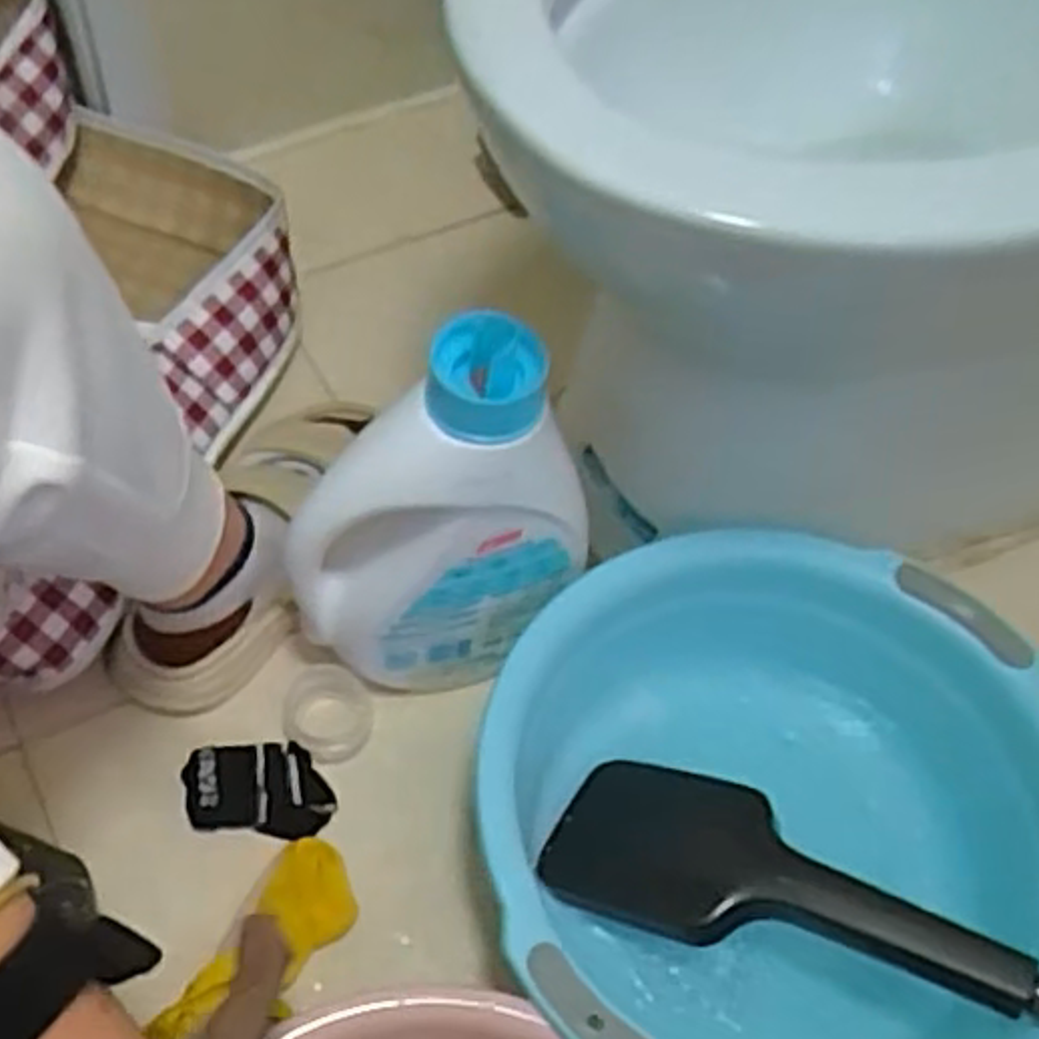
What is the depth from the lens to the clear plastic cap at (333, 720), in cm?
76.2
